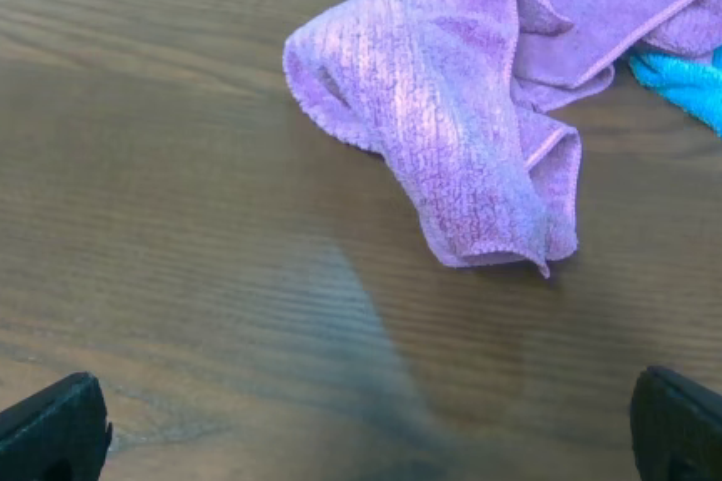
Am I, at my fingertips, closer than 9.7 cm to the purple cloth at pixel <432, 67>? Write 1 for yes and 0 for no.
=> 0
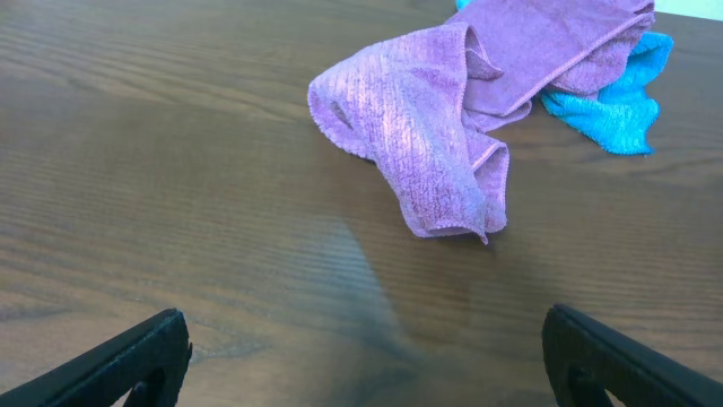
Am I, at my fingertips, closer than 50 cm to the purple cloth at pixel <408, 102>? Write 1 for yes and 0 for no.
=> 1
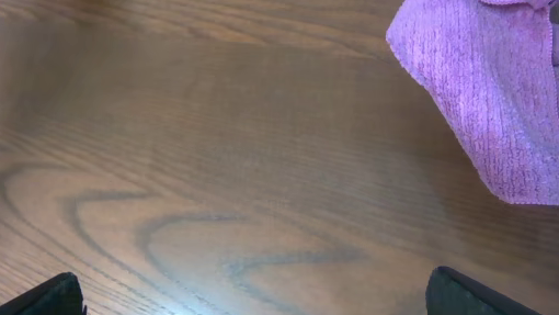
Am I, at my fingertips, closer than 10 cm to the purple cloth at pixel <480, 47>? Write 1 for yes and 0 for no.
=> 0
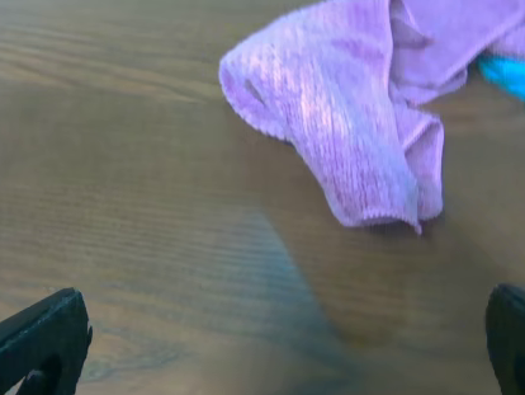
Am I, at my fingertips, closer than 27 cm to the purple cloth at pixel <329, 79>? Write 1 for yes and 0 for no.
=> 1
